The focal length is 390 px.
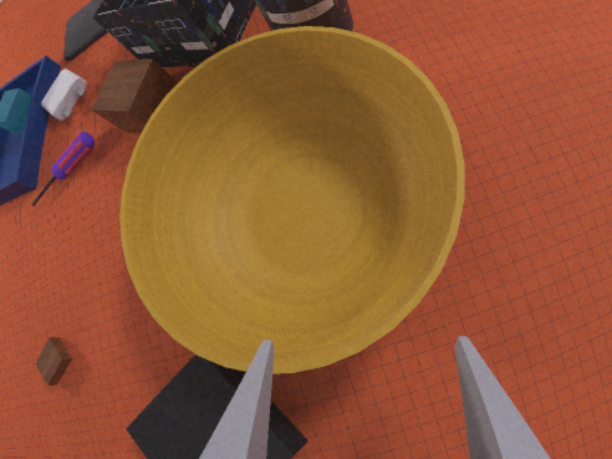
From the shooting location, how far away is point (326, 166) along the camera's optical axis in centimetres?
22.0

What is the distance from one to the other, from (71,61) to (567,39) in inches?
17.38

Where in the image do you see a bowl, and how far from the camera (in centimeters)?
(292,198), 22.2 centimeters

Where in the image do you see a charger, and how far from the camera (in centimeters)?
(64, 95), 29.7 centimeters

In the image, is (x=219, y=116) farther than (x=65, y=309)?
No

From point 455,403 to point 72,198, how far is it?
311 mm

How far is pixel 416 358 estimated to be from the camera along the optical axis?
0.614 ft

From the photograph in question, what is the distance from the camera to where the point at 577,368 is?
0.526 ft

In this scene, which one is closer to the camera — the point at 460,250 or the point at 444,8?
the point at 460,250

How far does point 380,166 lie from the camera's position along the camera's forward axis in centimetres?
20.5

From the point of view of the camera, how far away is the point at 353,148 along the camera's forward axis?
0.705 feet

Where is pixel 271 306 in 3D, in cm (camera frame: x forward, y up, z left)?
(20.0, -4.0, 1.8)

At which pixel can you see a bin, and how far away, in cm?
(185,19), 21.4 cm

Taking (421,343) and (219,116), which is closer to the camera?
(421,343)

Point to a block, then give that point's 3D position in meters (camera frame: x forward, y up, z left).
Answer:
[132,93], at (0.231, 0.089, 0.115)

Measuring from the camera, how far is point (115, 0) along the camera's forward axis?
0.234m

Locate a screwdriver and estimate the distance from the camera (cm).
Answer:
(70,159), 27.6 cm

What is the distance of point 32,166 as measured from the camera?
0.301 m

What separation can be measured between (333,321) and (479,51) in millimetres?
187

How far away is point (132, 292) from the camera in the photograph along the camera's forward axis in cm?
24.5

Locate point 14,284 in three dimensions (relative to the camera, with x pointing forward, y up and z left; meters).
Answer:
(0.289, -0.047, 0.269)

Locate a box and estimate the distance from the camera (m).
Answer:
(193, 423), 0.185 m

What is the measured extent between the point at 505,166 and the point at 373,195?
3.01 inches
